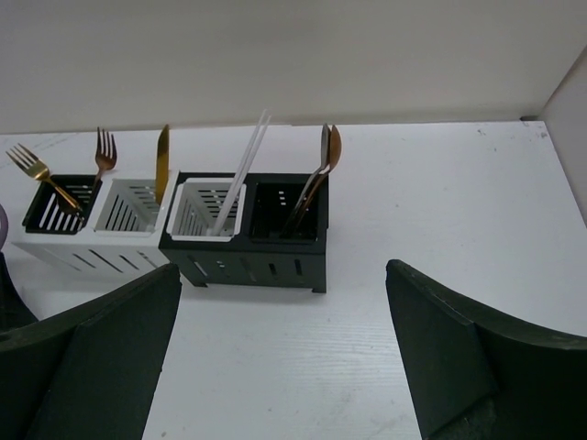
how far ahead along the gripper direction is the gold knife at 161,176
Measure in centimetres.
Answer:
about 24.7 centimetres
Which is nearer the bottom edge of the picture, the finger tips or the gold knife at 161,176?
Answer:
the finger tips
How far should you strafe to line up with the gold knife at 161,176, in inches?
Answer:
left by 6.2 inches
